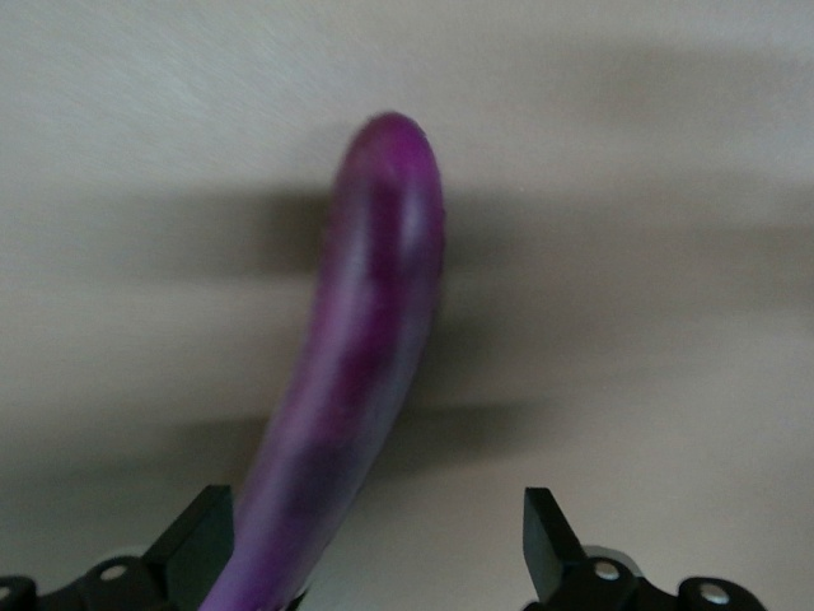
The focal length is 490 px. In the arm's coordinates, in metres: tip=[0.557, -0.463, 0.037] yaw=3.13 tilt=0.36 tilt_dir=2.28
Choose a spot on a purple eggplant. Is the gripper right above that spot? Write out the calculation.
Purple eggplant: pixel (379, 267)
Going straight down, the gripper lands at: (375, 479)
Gap right in the picture ≈ 0.005 m
Gap up in the picture ≈ 0.076 m
Picture right, in the arm's axes = (cos(yaw), sin(yaw)) = (cos(3.13), sin(3.13)) = (-1.000, 0.012)
Picture up, in the arm's axes = (-sin(yaw), cos(yaw)) = (-0.012, -1.000)
Move = gap right · picture right + gap up · picture up = 0.005 · (-1.000, 0.012) + 0.076 · (-0.012, -1.000) = (-0.006, -0.076) m
Target = tip + move = (0.557, -0.463) + (-0.006, -0.076) = (0.551, -0.539) m
Length of the move = √((-0.006)² + (-0.076)²) = 0.076 m
Lined up (within 0.02 m)? 0.076 ≥ 0.02, so no
